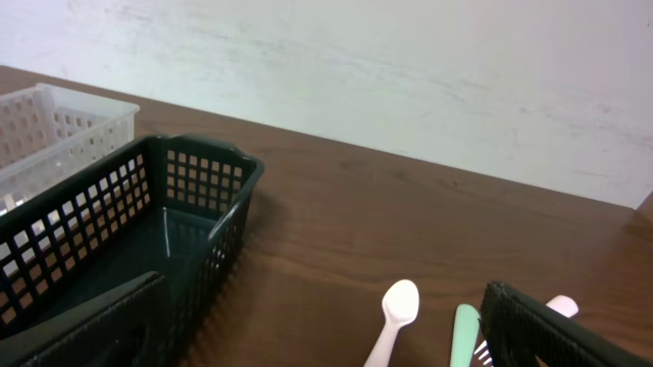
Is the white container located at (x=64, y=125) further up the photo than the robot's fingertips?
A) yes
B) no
A) yes
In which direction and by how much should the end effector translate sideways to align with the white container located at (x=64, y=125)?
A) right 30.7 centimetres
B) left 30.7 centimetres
B) left 30.7 centimetres
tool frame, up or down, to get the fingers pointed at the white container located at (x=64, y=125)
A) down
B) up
A) down
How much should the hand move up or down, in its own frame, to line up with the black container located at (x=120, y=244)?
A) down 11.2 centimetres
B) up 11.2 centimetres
A) down 11.2 centimetres
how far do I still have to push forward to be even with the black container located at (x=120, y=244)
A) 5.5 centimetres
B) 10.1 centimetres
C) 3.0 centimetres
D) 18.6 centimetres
D) 18.6 centimetres
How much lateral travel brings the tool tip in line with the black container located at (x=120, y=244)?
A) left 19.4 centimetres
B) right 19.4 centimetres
A) left 19.4 centimetres
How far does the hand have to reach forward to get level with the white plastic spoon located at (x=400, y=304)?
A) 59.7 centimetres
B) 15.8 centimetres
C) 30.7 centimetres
B) 15.8 centimetres
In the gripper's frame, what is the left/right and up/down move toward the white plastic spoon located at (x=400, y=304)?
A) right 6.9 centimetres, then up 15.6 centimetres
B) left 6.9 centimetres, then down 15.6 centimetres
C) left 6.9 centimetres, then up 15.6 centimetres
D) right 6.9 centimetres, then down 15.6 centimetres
D) right 6.9 centimetres, then down 15.6 centimetres
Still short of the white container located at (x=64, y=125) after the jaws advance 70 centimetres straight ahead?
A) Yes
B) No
B) No
